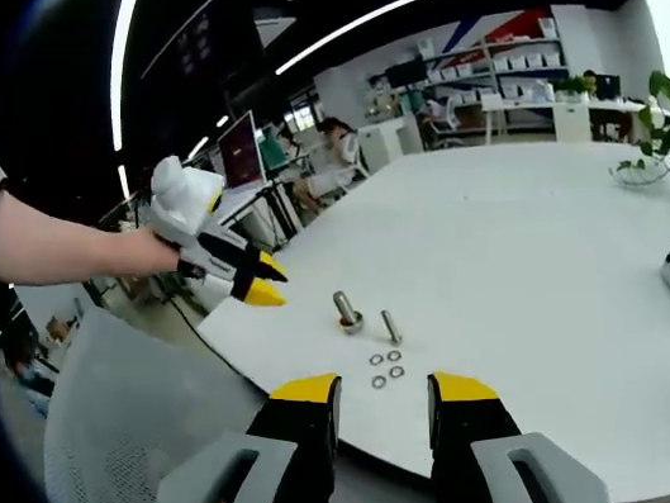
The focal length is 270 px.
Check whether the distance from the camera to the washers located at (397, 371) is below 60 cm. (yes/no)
yes
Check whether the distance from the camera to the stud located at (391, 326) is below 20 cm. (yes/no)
no
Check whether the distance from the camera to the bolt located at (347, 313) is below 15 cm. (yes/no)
no
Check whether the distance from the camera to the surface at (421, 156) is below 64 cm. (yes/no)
no
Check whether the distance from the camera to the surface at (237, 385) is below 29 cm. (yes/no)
no
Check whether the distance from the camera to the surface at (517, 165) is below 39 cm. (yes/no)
no
